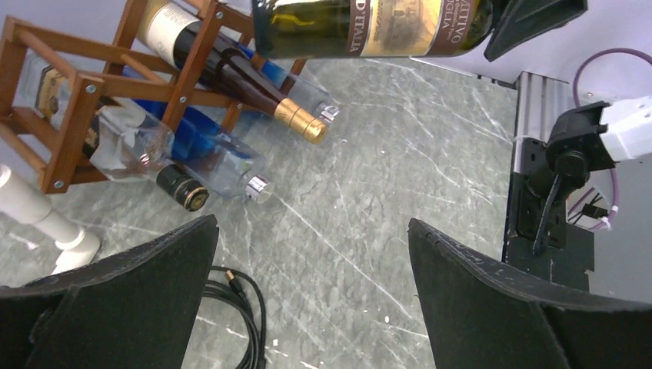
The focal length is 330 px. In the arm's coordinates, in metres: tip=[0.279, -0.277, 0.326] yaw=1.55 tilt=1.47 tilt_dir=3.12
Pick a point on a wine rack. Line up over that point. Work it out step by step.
Wine rack: at (68, 169)
Spot straight below the gripper: (312, 339)
Error right in the image ≈ -0.245 m
Error up in the image ≈ 0.122 m
Image right, in the arm's axes = (cos(yaw), sin(yaw)) = (cos(1.55), sin(1.55)) = (0.021, 1.000)
Image up, in the arm's axes = (-sin(yaw), cos(yaw)) = (-1.000, 0.021)
Move = error right · image right + error up · image up = -0.245 · (0.021, 1.000) + 0.122 · (-1.000, 0.021) = (-0.127, -0.242) m
New position = tip + move = (0.279, -0.277) + (-0.127, -0.242) = (0.152, -0.519) m
Distance to move = √((-0.127)² + (-0.242)²) = 0.273 m
Lined up already (within 0.02 m)? 0.273 ≥ 0.02, so no
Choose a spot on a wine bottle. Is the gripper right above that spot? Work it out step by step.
Wine bottle: at (315, 28)
Spot straight below the gripper: (312, 339)
Error right in the image ≈ -0.004 m
Error up in the image ≈ 0.171 m
Image right, in the arm's axes = (cos(yaw), sin(yaw)) = (cos(1.55), sin(1.55)) = (0.021, 1.000)
Image up, in the arm's axes = (-sin(yaw), cos(yaw)) = (-1.000, 0.021)
Move = error right · image right + error up · image up = -0.004 · (0.021, 1.000) + 0.171 · (-1.000, 0.021) = (-0.171, 0.000) m
New position = tip + move = (0.279, -0.277) + (-0.171, 0.000) = (0.108, -0.277) m
Distance to move = √((-0.171)² + 0.000²) = 0.171 m
Lined up (within 0.02 m)? 0.171 ≥ 0.02, so no
